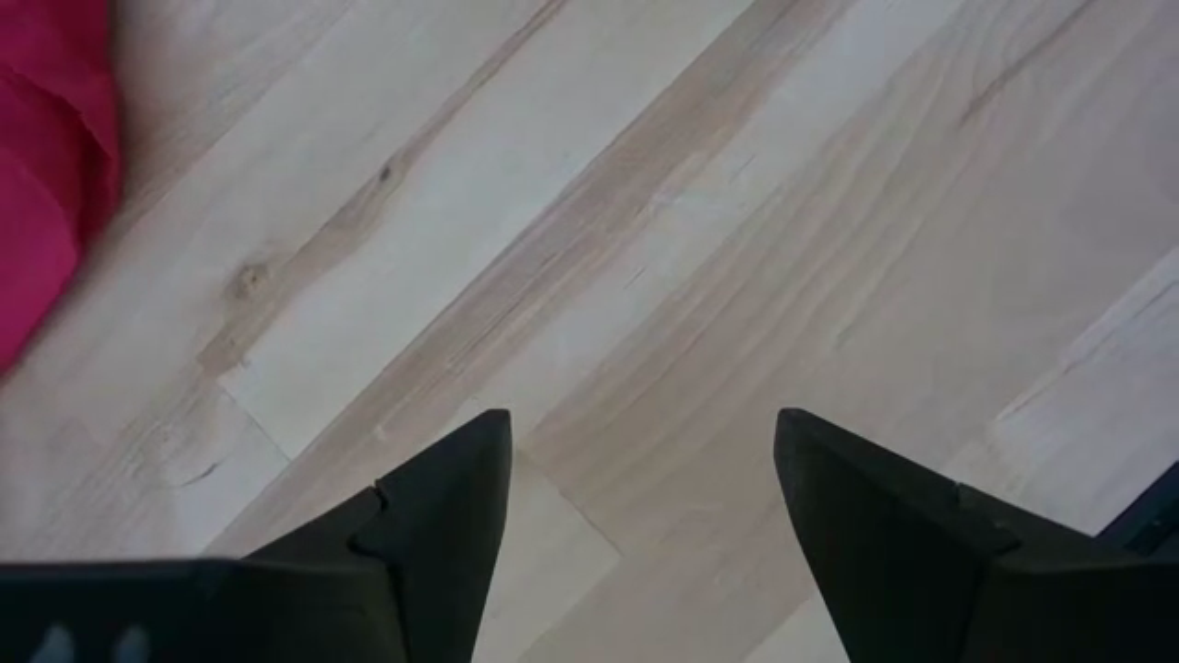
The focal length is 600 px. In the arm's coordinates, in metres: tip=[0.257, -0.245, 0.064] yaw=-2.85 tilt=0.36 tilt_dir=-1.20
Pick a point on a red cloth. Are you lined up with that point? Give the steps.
Red cloth: at (59, 120)
Where the gripper would land: (636, 401)
Offset right in the picture ≈ -0.170 m
Offset up in the picture ≈ 0.085 m
Picture right, in the arm's axes = (cos(yaw), sin(yaw)) = (cos(-2.85), sin(-2.85)) = (-0.958, -0.287)
Picture up, in the arm's axes = (-sin(yaw), cos(yaw)) = (0.287, -0.958)
Move = offset right * picture right + offset up * picture up = -0.170 * (-0.958, -0.287) + 0.085 * (0.287, -0.958) = (0.187, -0.033) m
Goal = tip + move = (0.257, -0.245) + (0.187, -0.033) = (0.444, -0.278) m
Length of the move = sqrt(0.187^2 + (-0.033)^2) = 0.190 m
Lined up (within 0.02 m)? 0.190 >= 0.02, so no
